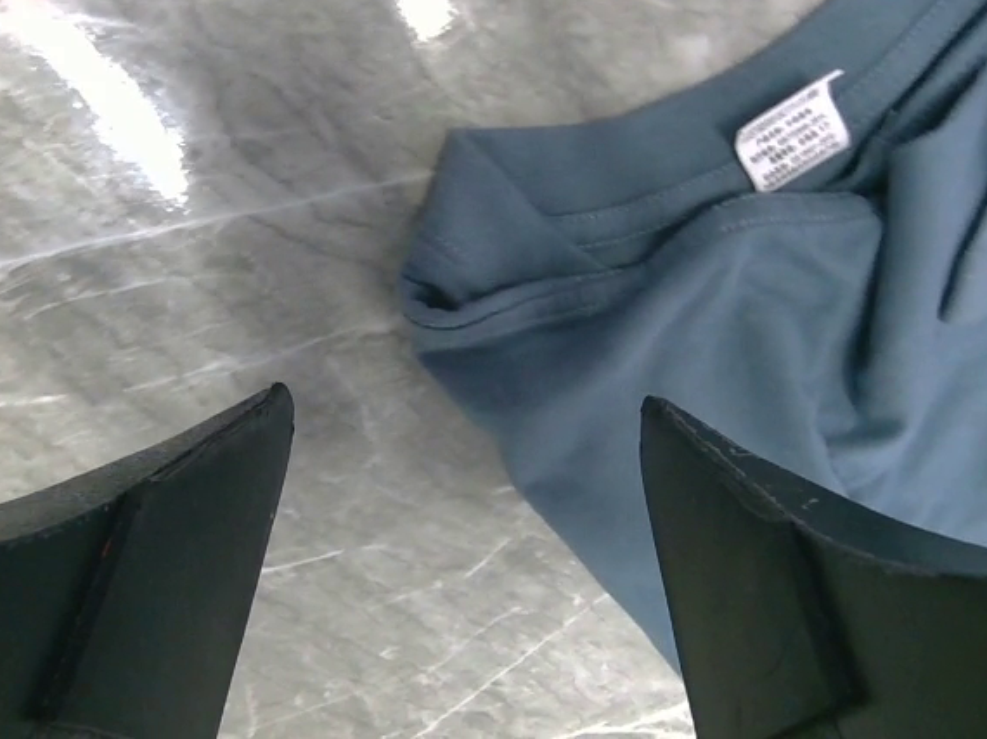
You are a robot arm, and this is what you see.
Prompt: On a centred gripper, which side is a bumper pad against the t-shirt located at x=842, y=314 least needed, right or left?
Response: left

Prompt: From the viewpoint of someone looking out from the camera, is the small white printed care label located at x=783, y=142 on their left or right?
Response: right

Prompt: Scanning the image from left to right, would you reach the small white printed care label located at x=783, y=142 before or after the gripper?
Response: after

